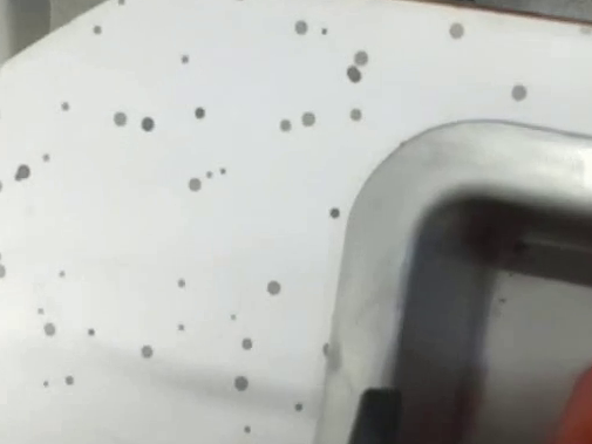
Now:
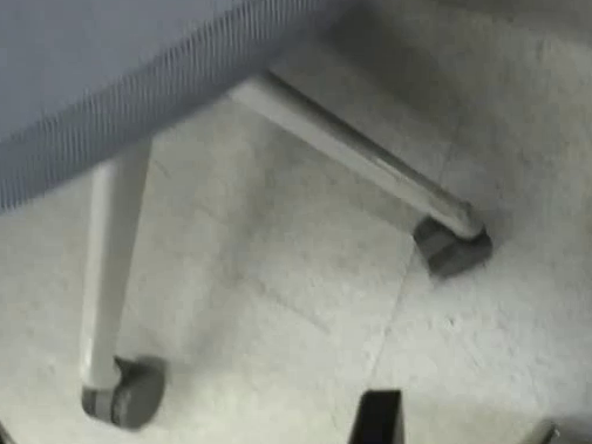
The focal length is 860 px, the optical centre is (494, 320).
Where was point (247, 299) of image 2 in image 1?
hidden
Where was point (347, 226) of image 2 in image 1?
out of view
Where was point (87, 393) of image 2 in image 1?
hidden
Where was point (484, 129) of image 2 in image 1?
out of view
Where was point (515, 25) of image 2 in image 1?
out of view
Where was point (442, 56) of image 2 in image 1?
out of view
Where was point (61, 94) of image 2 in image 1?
out of view
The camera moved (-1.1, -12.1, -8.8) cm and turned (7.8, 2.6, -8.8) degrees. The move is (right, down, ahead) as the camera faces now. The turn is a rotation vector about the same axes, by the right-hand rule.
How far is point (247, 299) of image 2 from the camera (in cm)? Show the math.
In image 1: hidden, so can't triangulate
Depth by eye ≈ 88.8 cm
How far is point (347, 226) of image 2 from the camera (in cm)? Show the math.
In image 1: out of view, so can't triangulate
Depth by eye ≈ 87.2 cm
